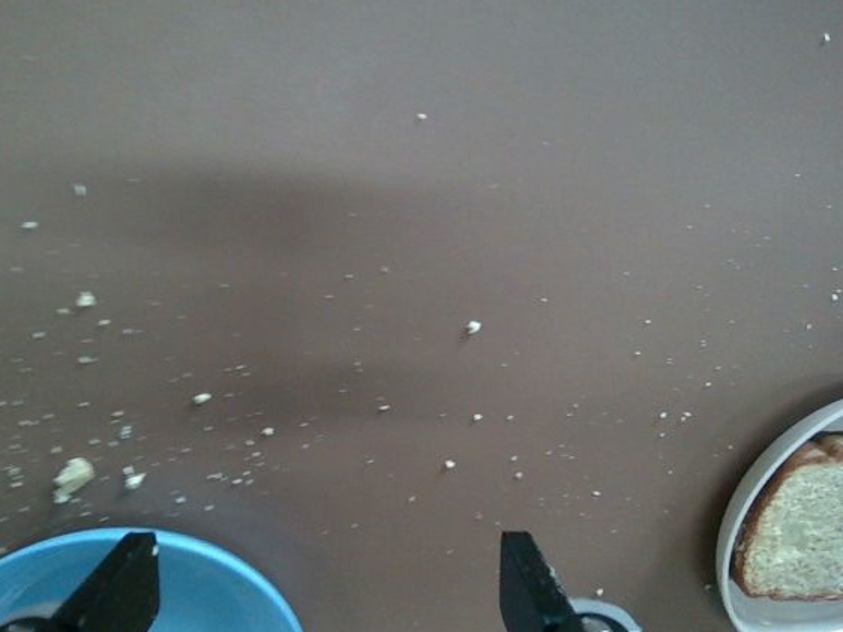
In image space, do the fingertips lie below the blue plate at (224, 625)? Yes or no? no
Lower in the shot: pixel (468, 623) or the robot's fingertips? pixel (468, 623)
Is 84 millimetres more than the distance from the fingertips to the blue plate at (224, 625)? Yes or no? no
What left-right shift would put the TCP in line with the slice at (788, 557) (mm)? right by 264 millimetres
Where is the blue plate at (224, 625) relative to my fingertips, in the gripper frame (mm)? left by 68 millimetres, down by 115 millimetres, forward by 142 millimetres
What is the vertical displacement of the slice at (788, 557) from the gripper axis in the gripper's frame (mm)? down by 94 millimetres
